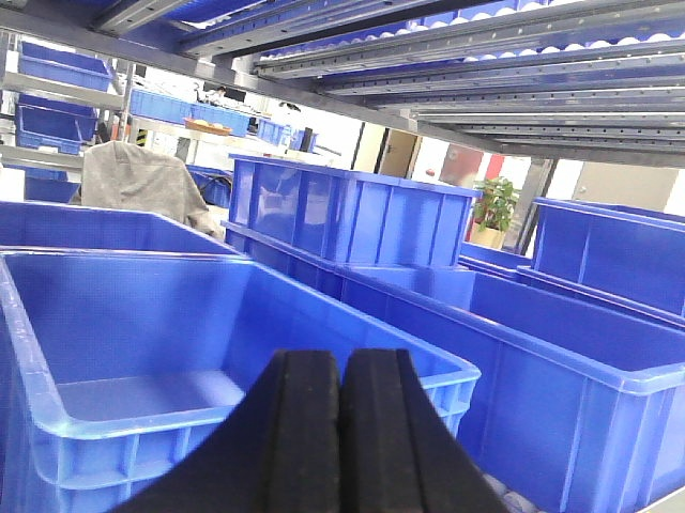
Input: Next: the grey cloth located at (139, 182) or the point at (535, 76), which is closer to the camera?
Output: the point at (535, 76)
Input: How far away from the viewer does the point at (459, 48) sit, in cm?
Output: 71.4 cm
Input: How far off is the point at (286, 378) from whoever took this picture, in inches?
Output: 4.0 in
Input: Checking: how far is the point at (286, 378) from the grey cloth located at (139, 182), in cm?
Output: 206.2 cm
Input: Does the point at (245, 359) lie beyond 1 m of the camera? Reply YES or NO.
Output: NO
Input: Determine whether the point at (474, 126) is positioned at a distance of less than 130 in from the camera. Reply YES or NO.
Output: YES
